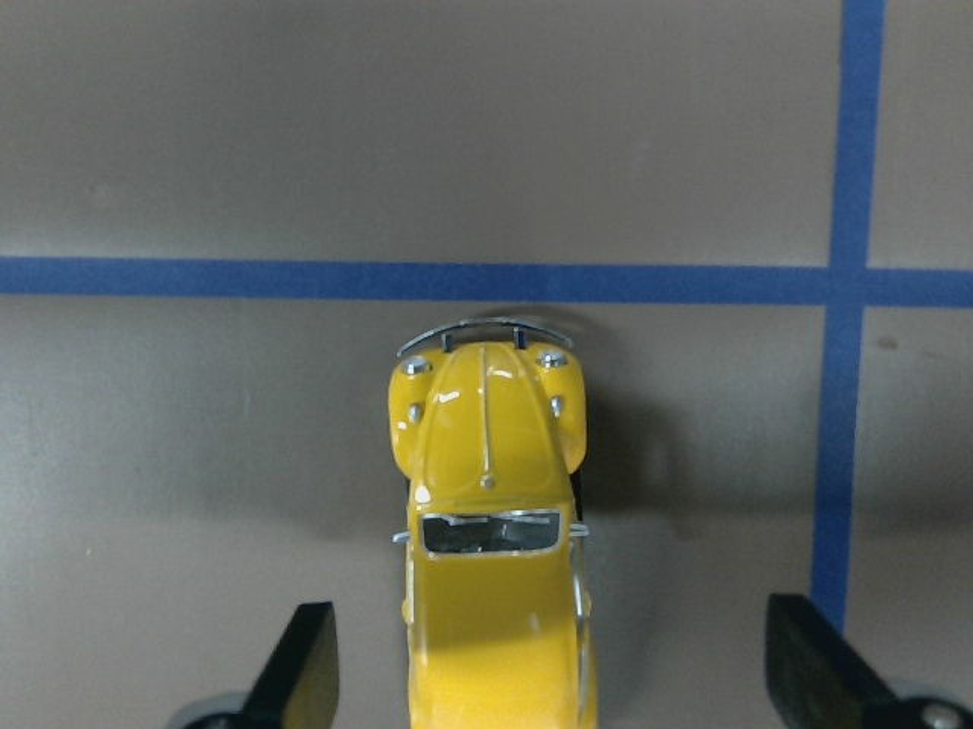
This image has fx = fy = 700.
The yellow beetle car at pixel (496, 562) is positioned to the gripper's left.
